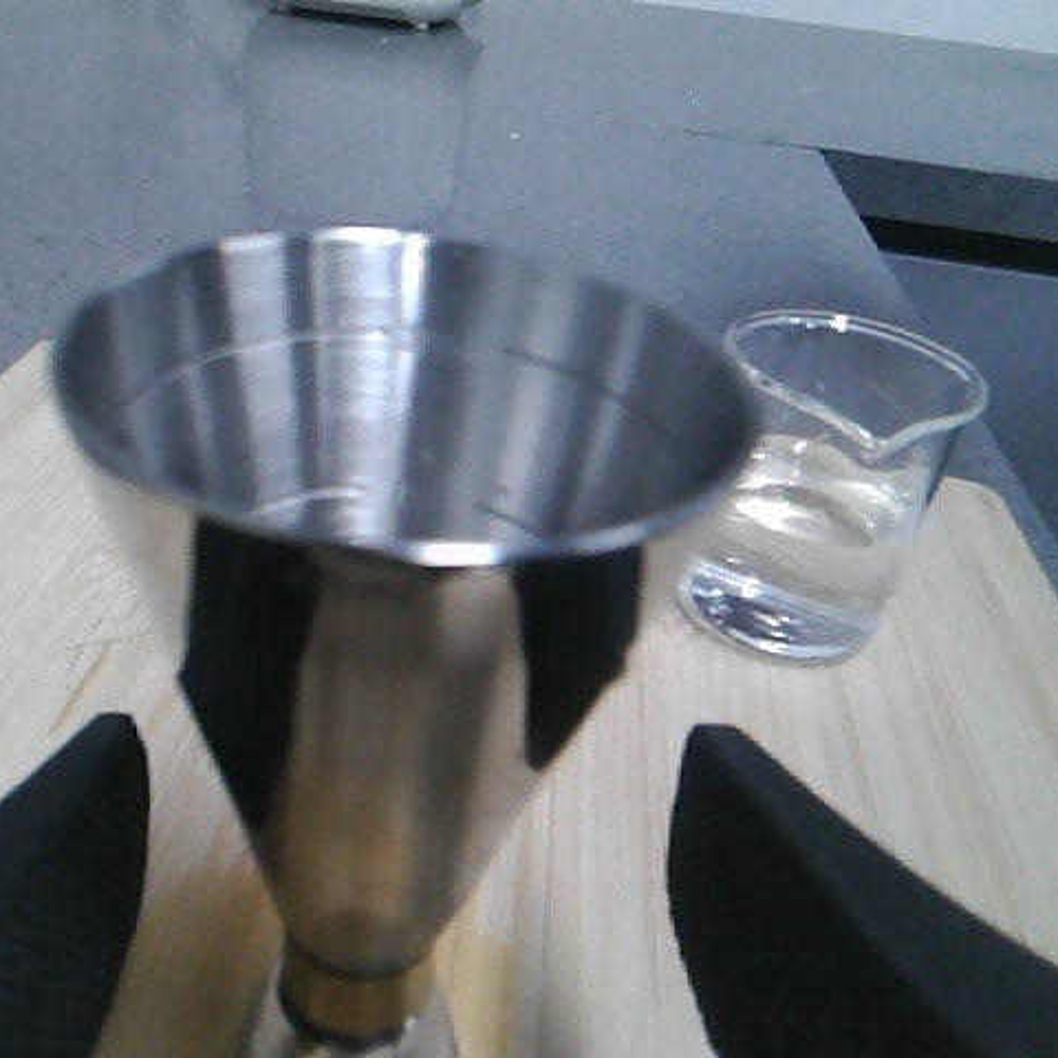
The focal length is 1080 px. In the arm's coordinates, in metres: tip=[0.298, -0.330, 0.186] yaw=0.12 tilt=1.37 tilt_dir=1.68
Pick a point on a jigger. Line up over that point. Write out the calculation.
Jigger: at (411, 468)
Spot straight below the gripper: (416, 793)
Error right in the image ≈ -0.003 m
Error up in the image ≈ 0.001 m
Image right, in the arm's axes = (cos(yaw), sin(yaw)) = (cos(0.12), sin(0.12)) = (0.993, 0.120)
Image up, in the arm's axes = (-sin(yaw), cos(yaw)) = (-0.120, 0.993)
Move = error right × image right + error up × image up = -0.003 × (0.993, 0.120) + 0.001 × (-0.120, 0.993) = (-0.003, 0.001) m
Target = tip + move = (0.298, -0.330) + (-0.003, 0.001) = (0.295, -0.329) m
Distance to move = √((-0.003)² + 0.001²) = 0.003 m
Lined up already (within 0.02 m)? 0.003 < 0.02, so yes
